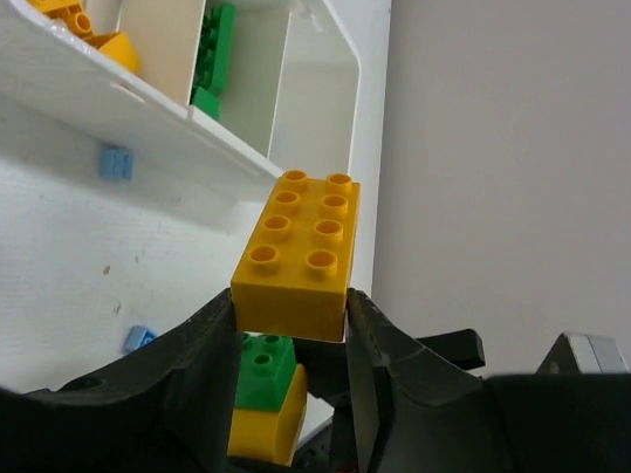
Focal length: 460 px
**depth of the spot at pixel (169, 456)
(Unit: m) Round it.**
About 0.07 meters

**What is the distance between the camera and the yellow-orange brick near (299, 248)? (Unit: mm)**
About 136 millimeters

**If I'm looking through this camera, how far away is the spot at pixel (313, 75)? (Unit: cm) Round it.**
About 40 centimeters

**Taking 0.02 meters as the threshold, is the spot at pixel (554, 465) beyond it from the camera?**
Yes

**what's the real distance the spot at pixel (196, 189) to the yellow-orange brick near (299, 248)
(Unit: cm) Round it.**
About 23 centimeters

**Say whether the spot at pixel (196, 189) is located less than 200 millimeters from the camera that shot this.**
No

